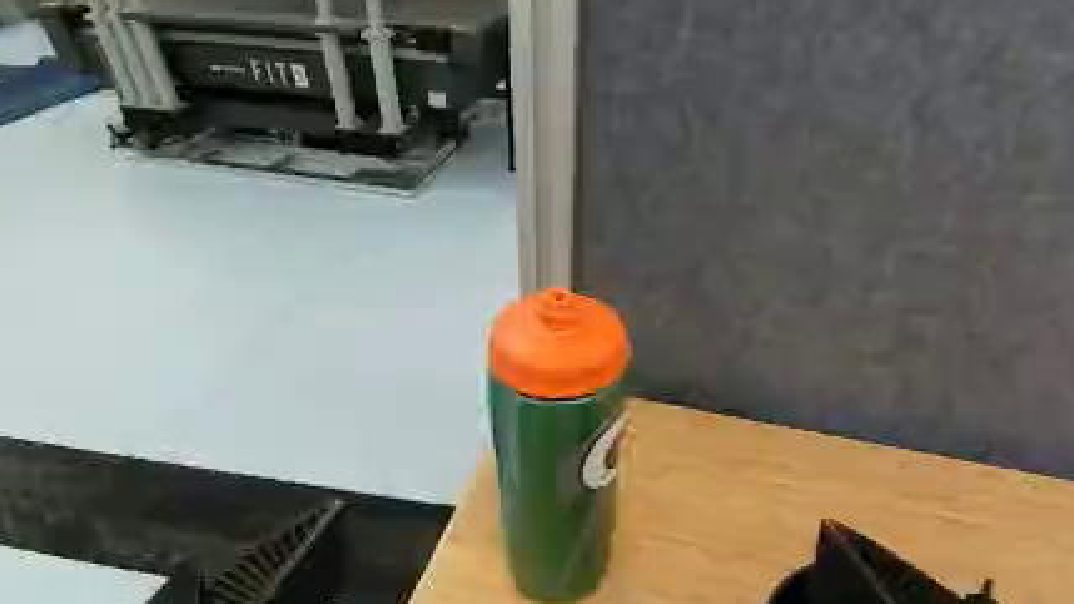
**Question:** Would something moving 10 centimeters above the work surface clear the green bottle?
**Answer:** No.

